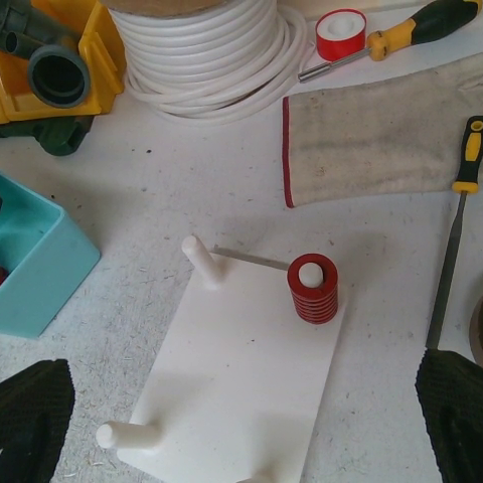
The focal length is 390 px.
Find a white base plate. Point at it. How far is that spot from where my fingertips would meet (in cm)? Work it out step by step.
Where the fingertips would meet: pixel (237, 374), depth: about 9.6 cm
White base plate: pixel (232, 391), depth: about 26.3 cm
Ahead = object depth - fingertip depth = 26.3 - 9.6 = 16.7 cm
Right of the fingertips: about -0.1 cm
Down from the fingertips: about 6.9 cm
Distance = sqrt(ahead^2 + right^2 + down^2) = sqrt(16.7^2 + (-0.1)^2 + 6.9^2) = 18.1 cm
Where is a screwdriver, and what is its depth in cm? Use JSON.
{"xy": [441, 17], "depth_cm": 36.6}
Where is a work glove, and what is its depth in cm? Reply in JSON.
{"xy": [387, 136], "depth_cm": 32.4}
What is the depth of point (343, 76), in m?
0.391
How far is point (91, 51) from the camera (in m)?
0.397
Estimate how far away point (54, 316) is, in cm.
33.9
